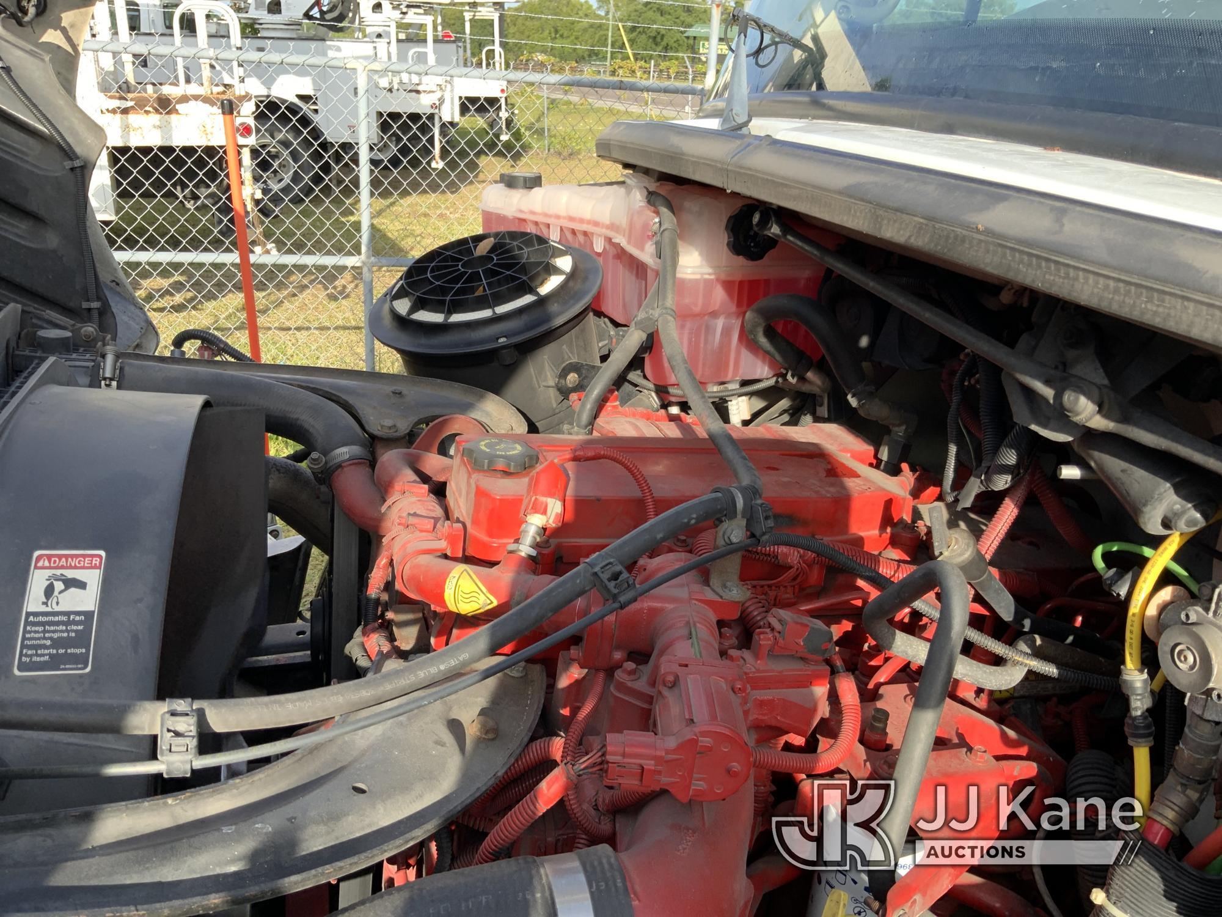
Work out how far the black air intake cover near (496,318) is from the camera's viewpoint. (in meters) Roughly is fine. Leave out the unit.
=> 2.34
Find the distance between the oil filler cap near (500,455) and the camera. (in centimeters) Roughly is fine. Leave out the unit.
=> 157
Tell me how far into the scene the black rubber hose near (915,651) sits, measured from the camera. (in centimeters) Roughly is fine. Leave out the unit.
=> 146
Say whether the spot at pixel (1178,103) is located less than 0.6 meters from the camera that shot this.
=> no
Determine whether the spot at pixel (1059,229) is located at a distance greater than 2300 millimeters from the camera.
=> no
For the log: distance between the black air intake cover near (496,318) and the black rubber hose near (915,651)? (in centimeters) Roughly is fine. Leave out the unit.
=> 114
